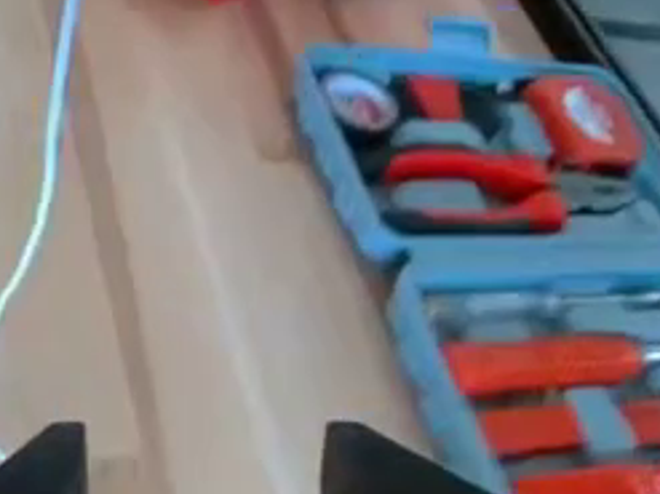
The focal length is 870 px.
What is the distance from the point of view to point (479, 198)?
0.423m

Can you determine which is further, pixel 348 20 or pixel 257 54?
pixel 348 20

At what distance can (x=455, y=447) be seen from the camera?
32.8 cm

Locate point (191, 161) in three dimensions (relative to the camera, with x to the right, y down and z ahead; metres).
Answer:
(-0.061, -0.037, 0.380)

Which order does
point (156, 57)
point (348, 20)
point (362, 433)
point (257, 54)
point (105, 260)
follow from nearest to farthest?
point (362, 433), point (105, 260), point (156, 57), point (257, 54), point (348, 20)

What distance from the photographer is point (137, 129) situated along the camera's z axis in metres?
0.379

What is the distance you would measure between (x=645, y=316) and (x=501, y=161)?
0.092 metres

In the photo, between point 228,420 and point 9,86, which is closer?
point 228,420

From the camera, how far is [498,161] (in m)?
0.432

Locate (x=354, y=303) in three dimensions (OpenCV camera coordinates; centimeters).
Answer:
(0.9, 2.3, 37.2)

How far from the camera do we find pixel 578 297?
0.406m

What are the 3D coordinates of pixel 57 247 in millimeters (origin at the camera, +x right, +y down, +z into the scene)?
(-103, -1, 322)

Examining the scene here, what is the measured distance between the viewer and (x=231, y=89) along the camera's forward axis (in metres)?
0.421

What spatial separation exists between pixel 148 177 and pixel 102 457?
0.131 m

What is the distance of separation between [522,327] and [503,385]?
0.126 feet

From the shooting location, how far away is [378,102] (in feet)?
1.409

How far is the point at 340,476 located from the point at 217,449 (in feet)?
0.694

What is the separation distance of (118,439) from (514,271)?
185mm

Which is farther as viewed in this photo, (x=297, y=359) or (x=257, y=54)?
(x=257, y=54)

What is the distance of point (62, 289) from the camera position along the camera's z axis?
1.021 feet

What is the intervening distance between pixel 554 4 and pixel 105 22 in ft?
0.928

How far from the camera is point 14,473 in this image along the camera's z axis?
0.081 metres

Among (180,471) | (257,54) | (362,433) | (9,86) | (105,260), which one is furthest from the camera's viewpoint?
(257,54)
